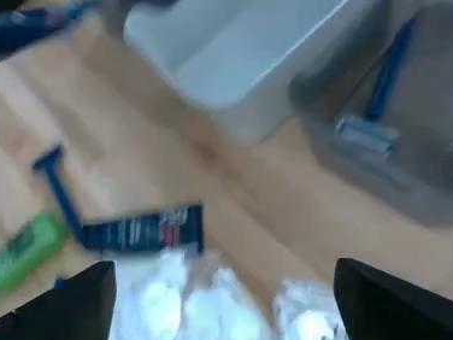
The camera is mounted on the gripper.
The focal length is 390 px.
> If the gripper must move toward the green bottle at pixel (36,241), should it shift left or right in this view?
Left
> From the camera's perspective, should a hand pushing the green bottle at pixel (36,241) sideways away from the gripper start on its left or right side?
Right
